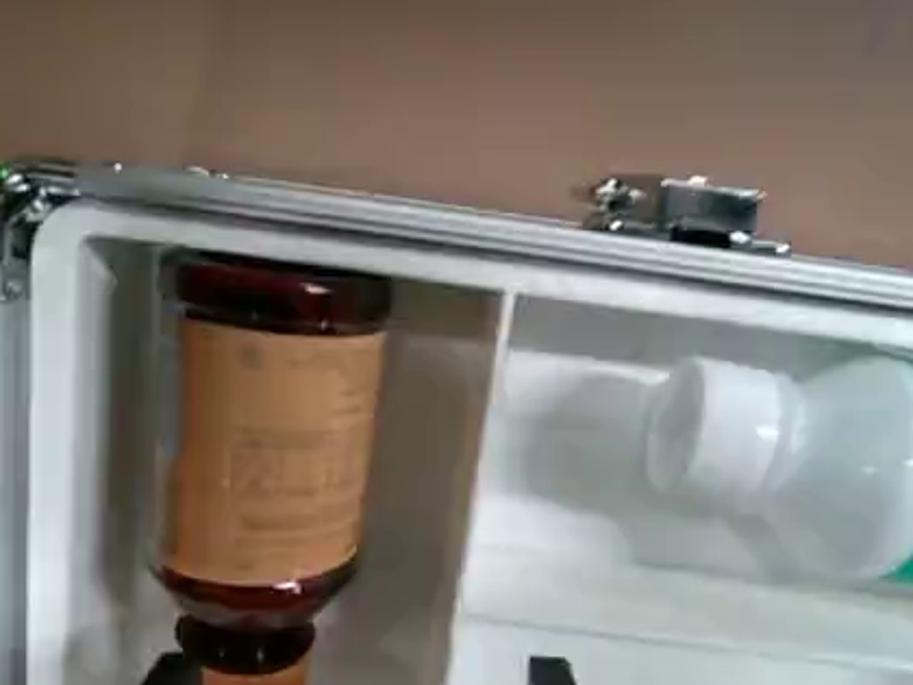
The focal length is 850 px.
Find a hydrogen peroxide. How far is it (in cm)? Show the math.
Pixel: (901, 488)
Edge pixels: (860, 584), (902, 359)
Size in pixels = sqrt((902 - 860)^2 + (584 - 359)^2) = 229 px
Actual size: about 4.4 cm
Distance from the camera = focal length * actual size / size in pixels = 850 * 4.4 / 229 = 16.3 cm
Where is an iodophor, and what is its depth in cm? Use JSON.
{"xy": [270, 455], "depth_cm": 15.3}
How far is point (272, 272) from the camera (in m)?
0.149
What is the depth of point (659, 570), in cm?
20.2
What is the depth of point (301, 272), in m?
0.151
